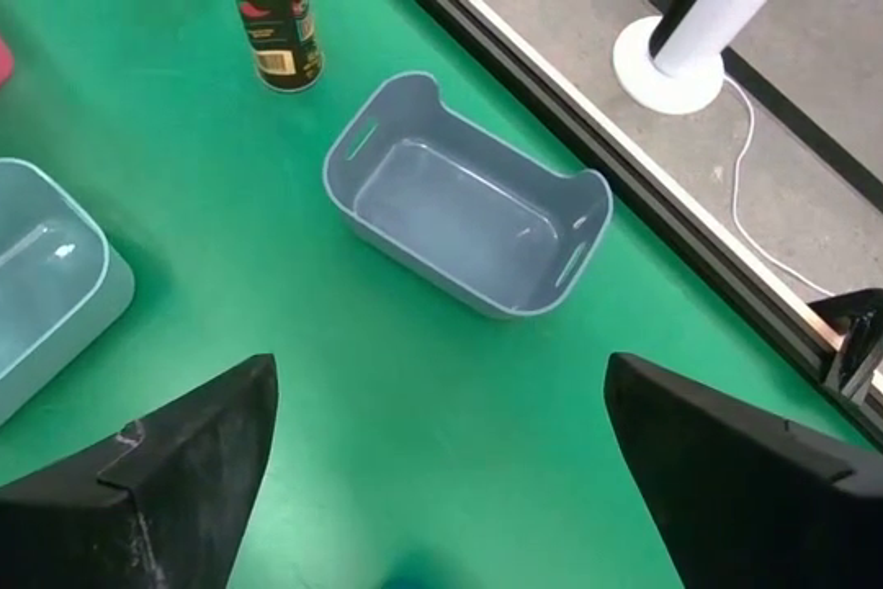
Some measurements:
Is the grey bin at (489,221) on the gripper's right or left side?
right
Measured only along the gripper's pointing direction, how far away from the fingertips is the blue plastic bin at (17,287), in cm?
21.4
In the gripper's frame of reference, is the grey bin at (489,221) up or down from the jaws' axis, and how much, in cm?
down by 2.6
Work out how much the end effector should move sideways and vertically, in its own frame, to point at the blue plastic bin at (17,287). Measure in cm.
left by 25.5, then down by 5.7
